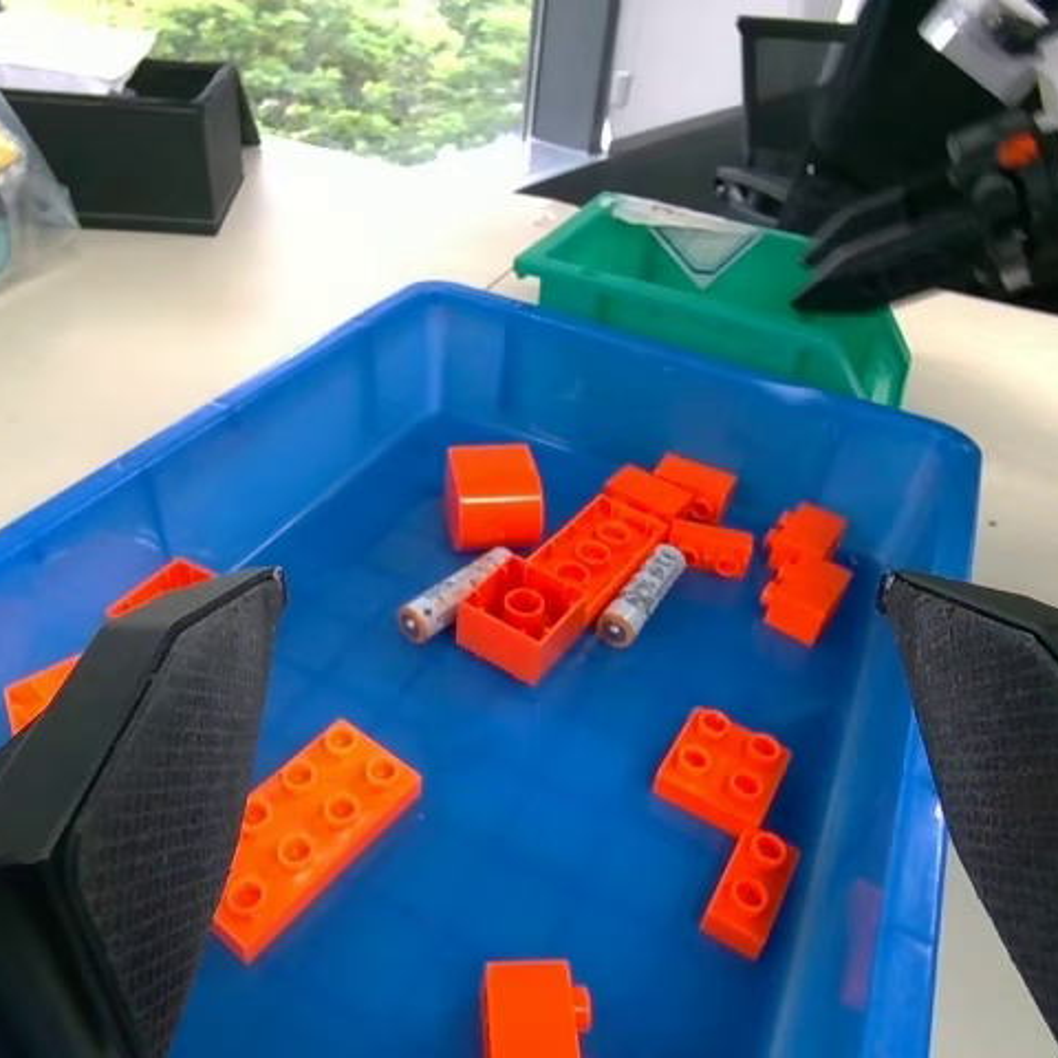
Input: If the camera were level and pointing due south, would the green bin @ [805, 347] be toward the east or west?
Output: west
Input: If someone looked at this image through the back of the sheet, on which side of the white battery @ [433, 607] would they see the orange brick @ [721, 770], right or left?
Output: left
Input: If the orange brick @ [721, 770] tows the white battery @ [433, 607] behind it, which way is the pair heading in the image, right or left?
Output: right
